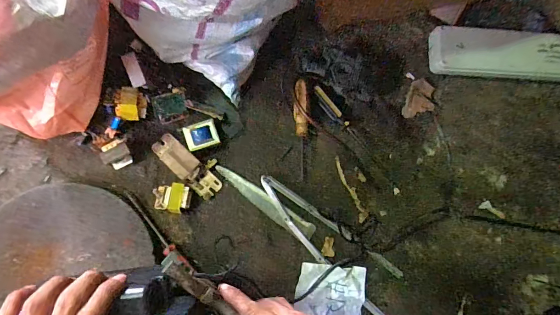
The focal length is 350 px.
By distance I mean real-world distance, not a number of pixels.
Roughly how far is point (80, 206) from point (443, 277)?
584mm

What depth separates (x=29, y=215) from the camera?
0.51 m

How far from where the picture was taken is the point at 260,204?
56.9 centimetres

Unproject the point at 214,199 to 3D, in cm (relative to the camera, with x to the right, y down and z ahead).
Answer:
(-10.7, 6.9, 56.6)

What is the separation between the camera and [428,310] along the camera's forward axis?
0.57m

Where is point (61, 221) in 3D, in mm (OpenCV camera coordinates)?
(-322, 94, 509)

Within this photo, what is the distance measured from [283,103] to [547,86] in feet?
1.58

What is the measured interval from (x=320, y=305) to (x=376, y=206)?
182mm

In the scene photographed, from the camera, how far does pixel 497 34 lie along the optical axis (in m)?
0.58

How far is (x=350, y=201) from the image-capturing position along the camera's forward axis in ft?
1.88

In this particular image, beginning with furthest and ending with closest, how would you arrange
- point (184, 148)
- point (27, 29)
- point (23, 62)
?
point (184, 148) > point (23, 62) > point (27, 29)

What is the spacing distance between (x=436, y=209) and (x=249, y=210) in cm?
31.5

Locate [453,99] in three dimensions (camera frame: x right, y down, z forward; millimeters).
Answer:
(307, -102, 612)

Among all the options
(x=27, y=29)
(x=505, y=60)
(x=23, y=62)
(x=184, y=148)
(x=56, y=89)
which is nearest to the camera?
(x=27, y=29)

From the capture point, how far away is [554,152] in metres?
0.63

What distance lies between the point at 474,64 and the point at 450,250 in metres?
0.32

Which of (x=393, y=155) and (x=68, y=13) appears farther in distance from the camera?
(x=393, y=155)

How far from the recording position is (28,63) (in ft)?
1.20

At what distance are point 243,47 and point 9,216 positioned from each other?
1.401 ft

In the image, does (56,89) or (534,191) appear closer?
(56,89)

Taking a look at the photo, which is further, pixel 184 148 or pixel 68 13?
pixel 184 148

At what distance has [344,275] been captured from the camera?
540 millimetres

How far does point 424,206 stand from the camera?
1.919 feet
